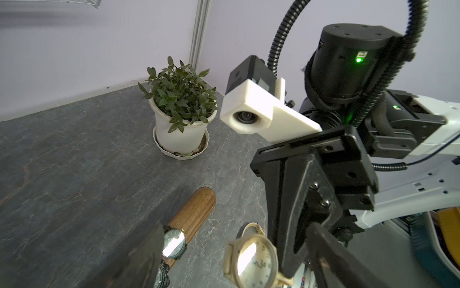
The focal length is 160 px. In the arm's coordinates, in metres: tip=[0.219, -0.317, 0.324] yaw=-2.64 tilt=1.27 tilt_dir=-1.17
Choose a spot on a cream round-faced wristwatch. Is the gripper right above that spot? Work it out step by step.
Cream round-faced wristwatch: pixel (253, 261)
Going straight down, the gripper lands: below the image
Error right in the image ≈ 0.013 m
Error up in the image ≈ -0.012 m (measured parallel to the ground, though from here the point appears above the landing spot)
Image right, in the arm's axes = (cos(yaw), sin(yaw)) = (cos(-2.64), sin(-2.64)) = (-0.877, -0.481)
Image up, in the arm's axes = (-sin(yaw), cos(yaw)) = (0.481, -0.877)
Move = error right · image right + error up · image up = 0.013 · (-0.877, -0.481) + (-0.012) · (0.481, -0.877) = (-0.017, 0.004) m
New position = tip + move = (0.219, -0.317) + (-0.017, 0.004) = (0.202, -0.313) m
Length of the move = √((-0.017)² + 0.004²) = 0.017 m
Lined up (within 0.02 m)? 0.017 < 0.02, so yes
